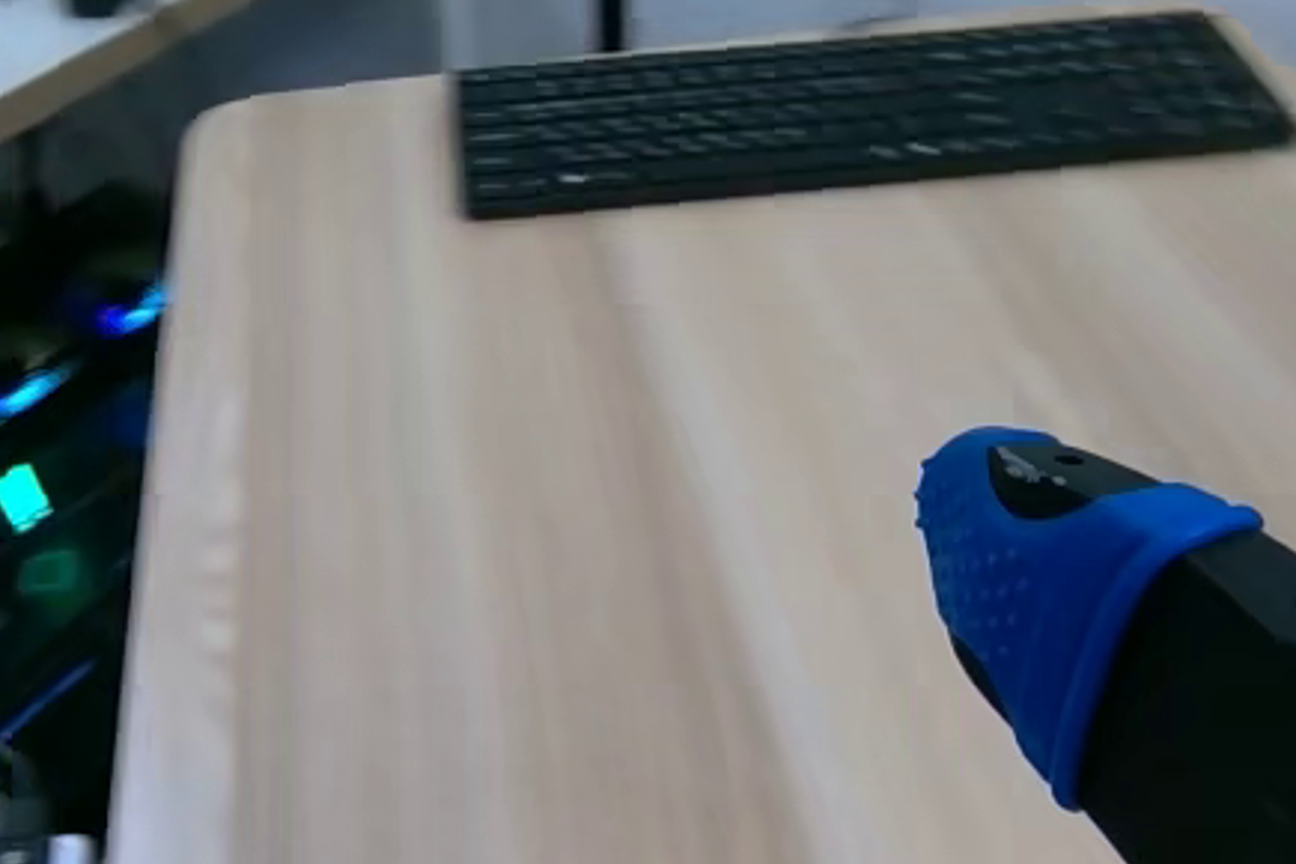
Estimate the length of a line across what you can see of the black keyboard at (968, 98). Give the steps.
Physical span ≈ 40.8 cm
Edges: (458, 145), (1259, 72)
Apparent span = √((1259 − 458)² + (145 − 72)²) = 804 px
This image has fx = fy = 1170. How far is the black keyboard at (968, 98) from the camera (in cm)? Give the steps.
Depth = focal length × physical span / apparent span = 1170 × 40.8 / 804 = 59.4 cm
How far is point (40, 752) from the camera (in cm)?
97.6
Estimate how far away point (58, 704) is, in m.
0.98
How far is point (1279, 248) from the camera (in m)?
0.51
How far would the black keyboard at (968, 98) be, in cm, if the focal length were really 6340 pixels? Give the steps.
Depth = focal length × physical span / apparent span = 6340 × 40.8 / 804 = 321.7 cm
